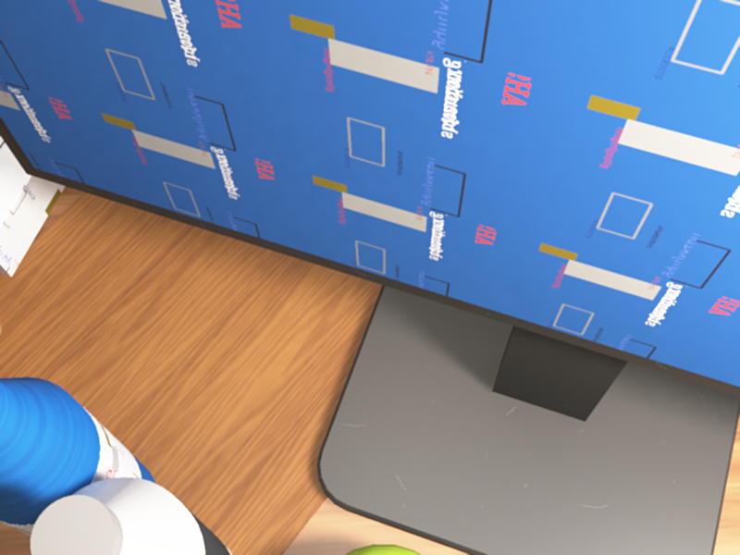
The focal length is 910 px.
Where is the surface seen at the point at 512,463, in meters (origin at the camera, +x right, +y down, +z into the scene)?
(0.080, 0.104, 0.507)

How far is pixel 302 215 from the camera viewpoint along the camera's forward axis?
38.2cm

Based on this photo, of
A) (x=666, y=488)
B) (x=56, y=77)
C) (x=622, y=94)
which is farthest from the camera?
(x=666, y=488)

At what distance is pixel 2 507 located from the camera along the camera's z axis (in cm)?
36.9

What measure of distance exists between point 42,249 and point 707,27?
0.468 m

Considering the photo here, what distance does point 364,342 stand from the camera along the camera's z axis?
1.769 feet

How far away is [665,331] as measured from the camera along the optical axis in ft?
1.189

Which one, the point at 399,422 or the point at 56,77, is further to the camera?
the point at 399,422

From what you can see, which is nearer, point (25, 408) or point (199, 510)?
point (25, 408)

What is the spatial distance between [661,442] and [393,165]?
279 millimetres

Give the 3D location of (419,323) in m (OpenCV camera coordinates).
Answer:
(0.030, 0.027, 0.544)

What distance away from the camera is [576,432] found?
0.514 metres

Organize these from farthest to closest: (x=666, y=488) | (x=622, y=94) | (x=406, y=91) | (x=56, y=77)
(x=666, y=488)
(x=56, y=77)
(x=406, y=91)
(x=622, y=94)

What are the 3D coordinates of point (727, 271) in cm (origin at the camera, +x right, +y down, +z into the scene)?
(12.1, -0.2, 30.8)

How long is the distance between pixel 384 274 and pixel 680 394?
219 millimetres

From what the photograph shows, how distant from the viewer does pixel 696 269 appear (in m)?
0.314

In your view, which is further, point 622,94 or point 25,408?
point 25,408

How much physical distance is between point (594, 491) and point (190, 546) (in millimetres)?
235

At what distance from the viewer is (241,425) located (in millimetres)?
530

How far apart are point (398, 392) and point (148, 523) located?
7.83 inches

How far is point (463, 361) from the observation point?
0.533 meters

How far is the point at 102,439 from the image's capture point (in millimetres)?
413

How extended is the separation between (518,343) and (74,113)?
0.233 meters
